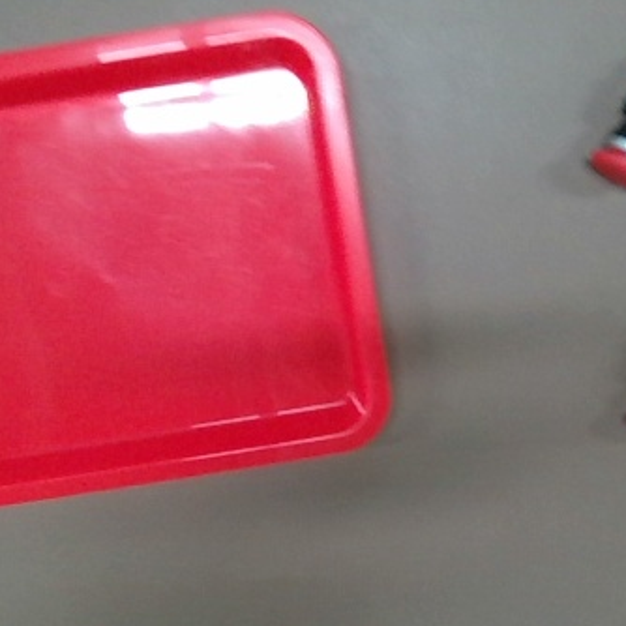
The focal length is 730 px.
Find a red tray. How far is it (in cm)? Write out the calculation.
Location: (355, 298)
Endpoints: (45, 47), (113, 488)
Size in pixels = √((113 − 45)² + (488 − 47)²) = 446 px
Real size ≈ 26.2 cm
Depth = focal length × real size / size in pixels = 730 × 26.2 / 446 = 42.9 cm
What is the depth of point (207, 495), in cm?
50.0
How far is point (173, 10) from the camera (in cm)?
42.2
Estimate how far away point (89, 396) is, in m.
0.477
